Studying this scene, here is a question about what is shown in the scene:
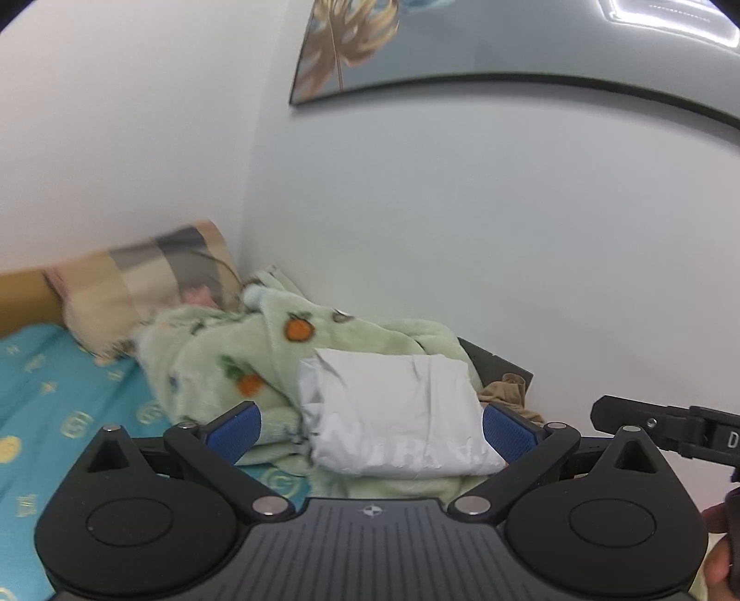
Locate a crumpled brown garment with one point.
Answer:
[507, 394]

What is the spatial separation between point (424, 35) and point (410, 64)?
8.5 cm

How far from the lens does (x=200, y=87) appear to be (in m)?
0.976

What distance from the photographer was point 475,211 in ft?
1.986

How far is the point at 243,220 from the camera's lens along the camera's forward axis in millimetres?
1306

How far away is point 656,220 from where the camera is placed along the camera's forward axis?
369mm

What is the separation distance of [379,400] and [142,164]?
3.984 feet

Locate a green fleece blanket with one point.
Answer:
(221, 352)

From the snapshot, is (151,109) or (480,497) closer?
(480,497)

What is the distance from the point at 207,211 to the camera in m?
1.226

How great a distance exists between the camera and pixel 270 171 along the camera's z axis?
1119 millimetres

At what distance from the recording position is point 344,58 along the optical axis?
2.441ft

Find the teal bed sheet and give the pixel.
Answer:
(55, 394)

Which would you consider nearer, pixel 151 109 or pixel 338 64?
pixel 338 64

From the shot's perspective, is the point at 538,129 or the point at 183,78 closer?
the point at 538,129

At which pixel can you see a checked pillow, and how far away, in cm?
(139,282), 92.3 cm

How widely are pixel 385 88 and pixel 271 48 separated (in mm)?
843

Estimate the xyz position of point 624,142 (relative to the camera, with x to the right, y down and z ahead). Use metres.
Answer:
(0.396, -0.284, 0.377)

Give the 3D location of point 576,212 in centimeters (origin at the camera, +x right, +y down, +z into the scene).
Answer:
(32.8, -17.7, 46.5)

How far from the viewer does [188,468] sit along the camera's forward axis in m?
0.072

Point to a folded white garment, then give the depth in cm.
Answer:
[392,416], 44.8 cm

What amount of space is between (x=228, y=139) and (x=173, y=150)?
235 mm
